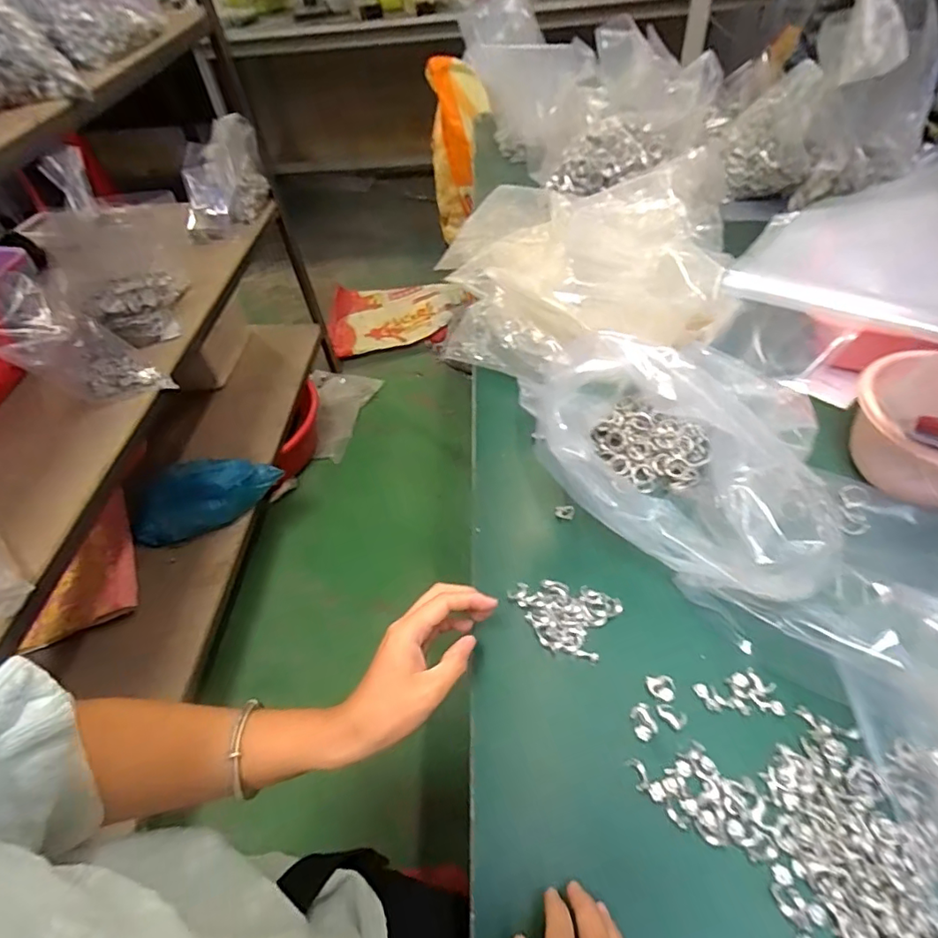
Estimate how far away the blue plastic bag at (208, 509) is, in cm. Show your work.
Opposite edges: (133, 529), (282, 471)
Physical size ≈ 34.9 cm
Size in pixels = √((282 − 133)² + (529 − 471)²) = 160 px
Focal length ≈ 530 px
Depth = focal length × physical size ÷ size in pixels = 530 × 34.9 ÷ 160 = 115.6 cm
